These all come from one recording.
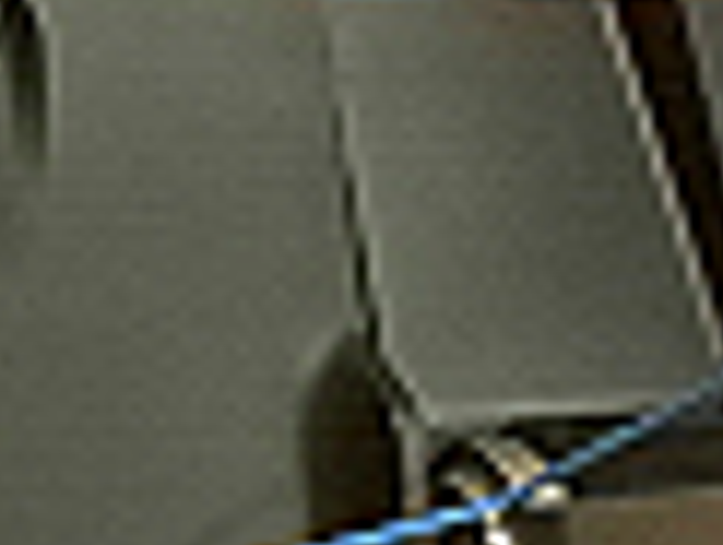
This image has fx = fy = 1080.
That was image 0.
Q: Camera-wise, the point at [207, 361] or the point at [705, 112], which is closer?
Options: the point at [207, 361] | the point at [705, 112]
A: the point at [207, 361]
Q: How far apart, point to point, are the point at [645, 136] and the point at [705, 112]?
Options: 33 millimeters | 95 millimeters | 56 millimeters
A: 33 millimeters
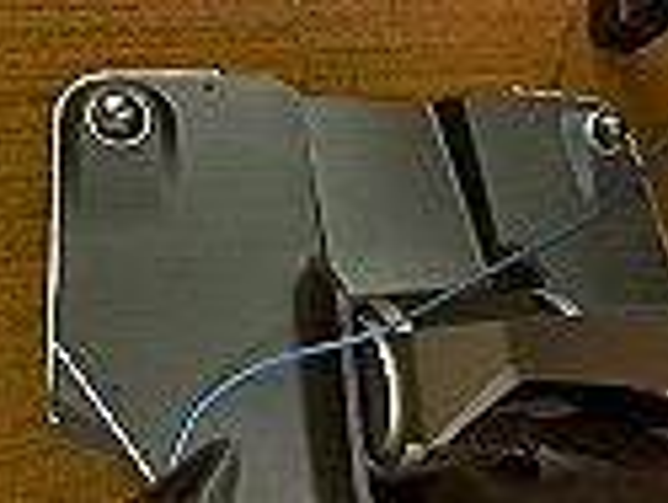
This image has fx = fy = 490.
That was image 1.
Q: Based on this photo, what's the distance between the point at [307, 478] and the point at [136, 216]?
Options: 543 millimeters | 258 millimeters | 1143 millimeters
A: 258 millimeters
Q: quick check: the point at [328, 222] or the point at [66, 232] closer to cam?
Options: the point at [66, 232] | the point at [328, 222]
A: the point at [66, 232]
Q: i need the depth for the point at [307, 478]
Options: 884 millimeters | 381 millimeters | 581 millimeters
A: 381 millimeters
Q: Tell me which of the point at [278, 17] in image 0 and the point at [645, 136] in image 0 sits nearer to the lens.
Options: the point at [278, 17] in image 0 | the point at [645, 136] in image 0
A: the point at [278, 17] in image 0
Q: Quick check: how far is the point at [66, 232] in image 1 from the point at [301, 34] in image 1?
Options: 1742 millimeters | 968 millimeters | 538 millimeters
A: 538 millimeters
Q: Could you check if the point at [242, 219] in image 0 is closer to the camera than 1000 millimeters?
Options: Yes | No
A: Yes
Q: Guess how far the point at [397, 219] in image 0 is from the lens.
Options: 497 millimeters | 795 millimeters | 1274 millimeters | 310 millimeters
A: 497 millimeters
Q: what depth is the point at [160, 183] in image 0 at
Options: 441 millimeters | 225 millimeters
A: 441 millimeters
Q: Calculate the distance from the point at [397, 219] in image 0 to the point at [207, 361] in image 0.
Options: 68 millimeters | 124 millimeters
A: 124 millimeters
